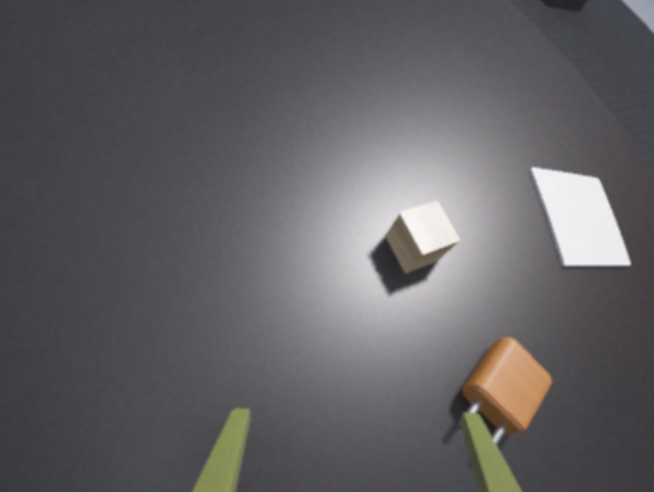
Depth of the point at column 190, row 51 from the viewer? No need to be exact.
Looks like 27 centimetres.
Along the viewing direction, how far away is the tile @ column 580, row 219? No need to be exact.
Roughly 27 centimetres from the viewpoint.
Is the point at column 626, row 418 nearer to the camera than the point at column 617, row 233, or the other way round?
The nearer one is the point at column 626, row 418.
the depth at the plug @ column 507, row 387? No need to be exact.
That's 19 centimetres.
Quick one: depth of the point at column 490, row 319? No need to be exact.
Maybe 22 centimetres.
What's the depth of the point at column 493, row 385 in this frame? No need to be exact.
Roughly 19 centimetres.
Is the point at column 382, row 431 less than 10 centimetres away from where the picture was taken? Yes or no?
No.
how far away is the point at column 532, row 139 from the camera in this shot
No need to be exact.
30 centimetres or so.
